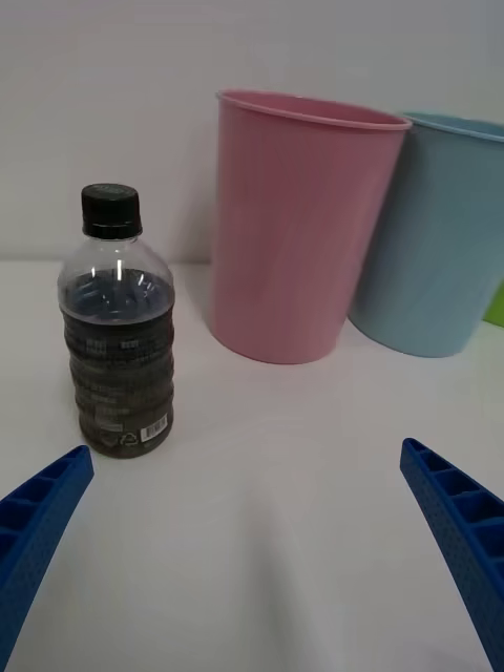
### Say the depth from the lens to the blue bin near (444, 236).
39.0 centimeters

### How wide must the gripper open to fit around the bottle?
6.3 centimeters

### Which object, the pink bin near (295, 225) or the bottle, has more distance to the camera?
the pink bin

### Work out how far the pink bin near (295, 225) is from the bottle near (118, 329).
17.6 centimeters

